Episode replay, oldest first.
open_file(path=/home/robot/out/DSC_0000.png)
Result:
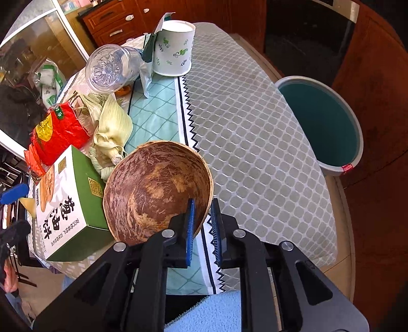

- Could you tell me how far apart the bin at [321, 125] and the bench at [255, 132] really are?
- The bench at [255, 132] lies at a distance from the bin at [321, 125] of about 327 millimetres.
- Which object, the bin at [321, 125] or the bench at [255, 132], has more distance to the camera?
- Ranking the bin at [321, 125] and the bench at [255, 132] by depth, the farther comes out as the bin.
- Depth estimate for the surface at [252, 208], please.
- Relative to the camera, the surface at [252, 208] sits at a depth of 139 millimetres.
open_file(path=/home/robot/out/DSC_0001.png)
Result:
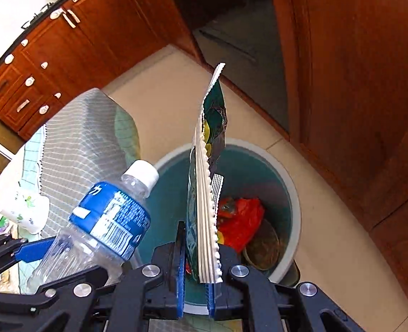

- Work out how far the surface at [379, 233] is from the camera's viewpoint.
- Relative to the camera, the surface at [379, 233] sits at a depth of 396 millimetres.
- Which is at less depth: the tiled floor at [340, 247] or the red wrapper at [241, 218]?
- Of the two, the tiled floor at [340, 247] and the red wrapper at [241, 218], the one nearest the camera is the red wrapper.
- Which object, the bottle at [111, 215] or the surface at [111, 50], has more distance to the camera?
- Measured from the camera, the farther of the bottle at [111, 215] and the surface at [111, 50] is the surface at [111, 50].
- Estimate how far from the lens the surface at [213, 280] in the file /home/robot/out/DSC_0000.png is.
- The surface at [213, 280] in the file /home/robot/out/DSC_0000.png appears at a camera distance of 115 millimetres.
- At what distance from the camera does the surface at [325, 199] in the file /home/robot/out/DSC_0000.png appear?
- The photo places the surface at [325, 199] in the file /home/robot/out/DSC_0000.png at a depth of 127 millimetres.
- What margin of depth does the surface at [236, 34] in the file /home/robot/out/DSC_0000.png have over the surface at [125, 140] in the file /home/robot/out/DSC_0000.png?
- The extra depth of the surface at [236, 34] in the file /home/robot/out/DSC_0000.png over the surface at [125, 140] in the file /home/robot/out/DSC_0000.png is 880 millimetres.
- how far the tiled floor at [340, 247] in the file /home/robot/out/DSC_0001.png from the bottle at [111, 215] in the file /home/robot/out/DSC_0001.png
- Taking depth into account, the tiled floor at [340, 247] in the file /home/robot/out/DSC_0001.png and the bottle at [111, 215] in the file /home/robot/out/DSC_0001.png are 635 millimetres apart.
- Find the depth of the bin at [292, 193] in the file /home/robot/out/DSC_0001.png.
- Along the camera's viewing axis, the bin at [292, 193] in the file /home/robot/out/DSC_0001.png is 238 millimetres out.
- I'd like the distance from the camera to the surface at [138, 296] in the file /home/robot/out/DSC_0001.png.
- The camera sees the surface at [138, 296] in the file /home/robot/out/DSC_0001.png at a depth of 61 millimetres.
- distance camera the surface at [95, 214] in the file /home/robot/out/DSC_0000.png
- The range from the camera to the surface at [95, 214] in the file /home/robot/out/DSC_0000.png is 107 millimetres.
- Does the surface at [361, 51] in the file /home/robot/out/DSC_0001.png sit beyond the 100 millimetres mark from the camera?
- Yes.
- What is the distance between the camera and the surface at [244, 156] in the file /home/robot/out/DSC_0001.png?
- The surface at [244, 156] in the file /home/robot/out/DSC_0001.png lies at roughly 310 millimetres from the camera.
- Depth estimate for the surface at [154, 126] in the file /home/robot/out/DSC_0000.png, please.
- Relative to the camera, the surface at [154, 126] in the file /home/robot/out/DSC_0000.png sits at a depth of 190 millimetres.
